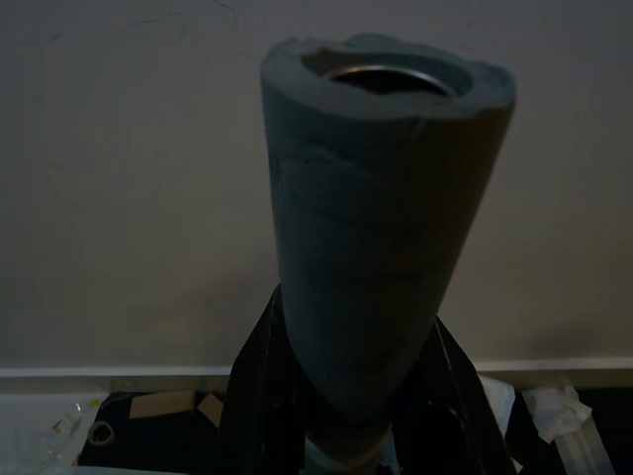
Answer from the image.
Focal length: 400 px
How far is the surface at (188, 95) located from the surface at (183, 385) (centimetres)?
64.6
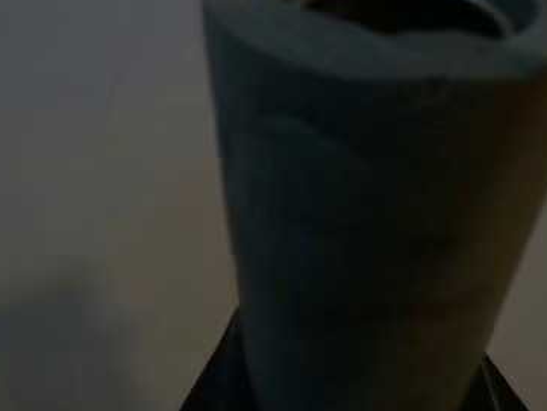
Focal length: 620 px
How far is the surface at (129, 296) located from the surface at (28, 302) (centimetres)?
6.3
